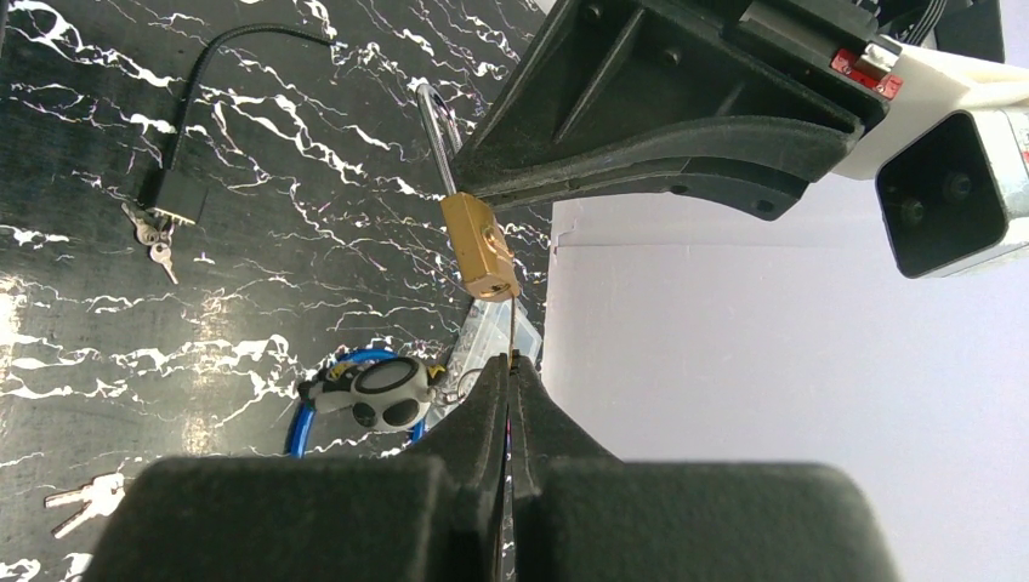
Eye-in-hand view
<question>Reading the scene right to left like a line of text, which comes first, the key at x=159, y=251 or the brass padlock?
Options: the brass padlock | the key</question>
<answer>the brass padlock</answer>
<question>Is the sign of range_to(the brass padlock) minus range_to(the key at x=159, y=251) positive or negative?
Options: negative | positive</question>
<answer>negative</answer>
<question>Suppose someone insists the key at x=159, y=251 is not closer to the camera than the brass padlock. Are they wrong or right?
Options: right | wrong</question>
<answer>right</answer>
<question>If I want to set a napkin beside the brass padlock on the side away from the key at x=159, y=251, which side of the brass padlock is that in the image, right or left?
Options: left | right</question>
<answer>right</answer>
